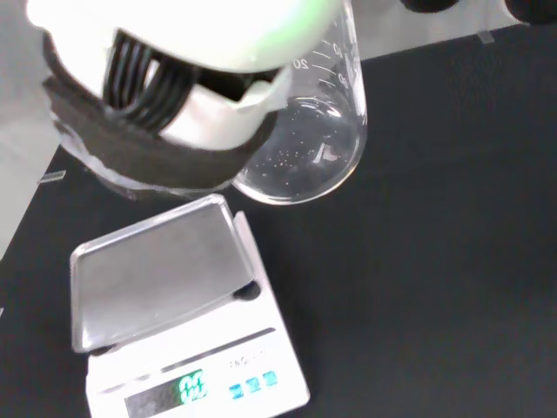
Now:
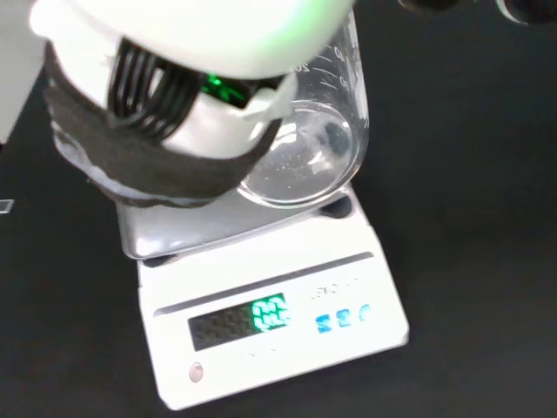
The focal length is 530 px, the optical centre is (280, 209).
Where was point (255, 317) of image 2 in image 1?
[181, 392]
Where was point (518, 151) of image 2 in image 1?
[405, 228]
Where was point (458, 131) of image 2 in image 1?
[359, 214]
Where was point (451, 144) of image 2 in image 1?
[352, 227]
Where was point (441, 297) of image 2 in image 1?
[336, 359]
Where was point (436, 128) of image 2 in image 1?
[341, 214]
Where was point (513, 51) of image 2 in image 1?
[408, 142]
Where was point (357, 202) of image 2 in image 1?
[267, 284]
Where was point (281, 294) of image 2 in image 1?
[201, 370]
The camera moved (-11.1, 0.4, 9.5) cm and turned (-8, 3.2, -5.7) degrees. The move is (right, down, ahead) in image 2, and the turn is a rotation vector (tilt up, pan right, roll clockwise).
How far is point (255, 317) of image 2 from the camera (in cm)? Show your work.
In image 1: (181, 392)
Lens distortion: small
Corrected for the turn = (181, 392) rotated by (8, -3.2, 5.7) degrees = (140, 303)
Parallax in x = 140 - 255 = -115 px
Pixels from centre = 140 - 280 = -140 px
Depth = (focal length * move right - pixels from centre * move ahead) / parallax = (530 * (-11.1) - (-140) * 9.5) / (-115) = (-5883 - (-1330)) / (-115) = -4553 / (-115) = 39.6 cm
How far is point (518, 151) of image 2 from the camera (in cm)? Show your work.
In image 1: (405, 228)
Lens distortion: small
Corrected for the turn = (405, 228) rotated by (8, -3.2, 5.7) degrees = (376, 165)
Parallax in x = 376 - 518 = -142 px
Pixels from centre = 376 - 280 = 96 px
Depth = (focal length * move right - pixels from centre * move ahead) / parallax = (530 * (-11.1) - 96 * 9.5) / (-142) = (-5883 - 912) / (-142) = -6795 / (-142) = 47.9 cm
